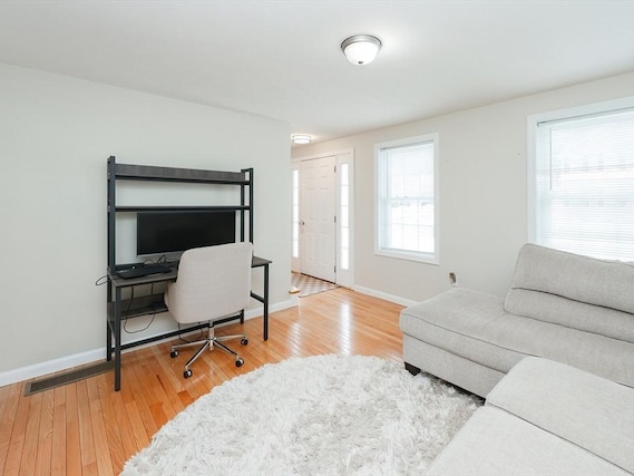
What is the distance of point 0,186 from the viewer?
241cm

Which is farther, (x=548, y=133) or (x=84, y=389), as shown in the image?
(x=548, y=133)

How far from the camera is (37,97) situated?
8.27ft

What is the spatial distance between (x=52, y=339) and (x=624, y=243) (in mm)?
4641

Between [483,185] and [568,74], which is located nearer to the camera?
[568,74]

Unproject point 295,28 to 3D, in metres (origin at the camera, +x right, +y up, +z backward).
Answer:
(-0.12, 1.21, -1.91)

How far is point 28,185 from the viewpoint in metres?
2.51

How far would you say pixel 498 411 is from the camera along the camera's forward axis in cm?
131

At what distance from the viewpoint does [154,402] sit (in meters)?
2.19

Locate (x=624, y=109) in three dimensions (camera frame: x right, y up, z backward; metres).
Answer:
(2.46, 1.02, -2.54)

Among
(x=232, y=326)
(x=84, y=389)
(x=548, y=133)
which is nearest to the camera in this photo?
(x=84, y=389)

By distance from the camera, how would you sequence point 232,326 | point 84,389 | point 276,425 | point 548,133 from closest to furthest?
1. point 276,425
2. point 84,389
3. point 548,133
4. point 232,326

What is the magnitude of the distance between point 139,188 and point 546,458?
322 cm

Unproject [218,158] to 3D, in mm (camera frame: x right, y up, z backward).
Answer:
(-1013, 823, -3458)

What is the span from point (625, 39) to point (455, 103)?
1.38 m

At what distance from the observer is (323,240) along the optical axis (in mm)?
5464

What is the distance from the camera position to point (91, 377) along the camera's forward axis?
2.55 meters

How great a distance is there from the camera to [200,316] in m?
2.57

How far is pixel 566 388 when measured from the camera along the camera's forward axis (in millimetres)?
1385

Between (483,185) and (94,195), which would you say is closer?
(94,195)

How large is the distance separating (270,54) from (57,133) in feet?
5.79

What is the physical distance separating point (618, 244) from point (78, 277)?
4435mm

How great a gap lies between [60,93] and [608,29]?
3772 millimetres
